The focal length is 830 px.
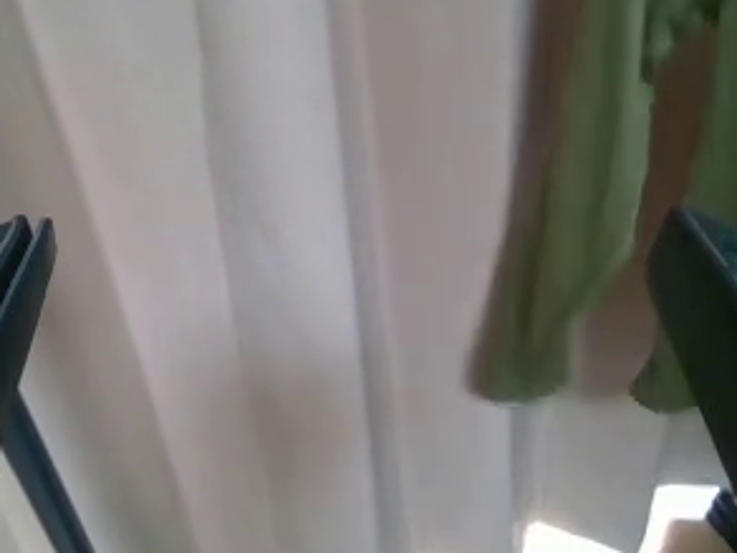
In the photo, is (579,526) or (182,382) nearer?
(182,382)

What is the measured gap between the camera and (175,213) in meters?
0.634

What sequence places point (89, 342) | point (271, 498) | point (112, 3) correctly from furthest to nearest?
point (271, 498), point (89, 342), point (112, 3)

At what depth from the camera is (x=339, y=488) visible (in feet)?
2.559

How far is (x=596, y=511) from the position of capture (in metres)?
1.044

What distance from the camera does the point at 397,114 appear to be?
0.642m

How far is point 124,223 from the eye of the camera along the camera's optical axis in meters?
0.639

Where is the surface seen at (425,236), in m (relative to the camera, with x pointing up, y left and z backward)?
(0.035, -0.047, -0.704)

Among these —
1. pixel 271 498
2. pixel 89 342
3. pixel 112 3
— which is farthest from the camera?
pixel 271 498

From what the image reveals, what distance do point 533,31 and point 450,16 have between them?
58 millimetres

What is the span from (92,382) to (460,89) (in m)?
0.388

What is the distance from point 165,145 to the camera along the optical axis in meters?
0.593

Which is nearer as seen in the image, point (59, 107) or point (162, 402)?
point (59, 107)

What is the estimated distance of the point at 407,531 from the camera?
1.001m

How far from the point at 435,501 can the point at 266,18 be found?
642mm

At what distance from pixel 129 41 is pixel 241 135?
102 millimetres

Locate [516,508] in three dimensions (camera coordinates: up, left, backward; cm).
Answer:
(-27.2, -17.2, -99.0)

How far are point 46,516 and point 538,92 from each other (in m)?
0.440

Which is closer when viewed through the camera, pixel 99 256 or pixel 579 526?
pixel 99 256

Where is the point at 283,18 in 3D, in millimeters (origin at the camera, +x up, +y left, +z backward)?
(150, 49, -475)

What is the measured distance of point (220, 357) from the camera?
2.419 feet

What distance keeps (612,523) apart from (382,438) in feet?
1.274

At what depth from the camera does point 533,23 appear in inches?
22.74
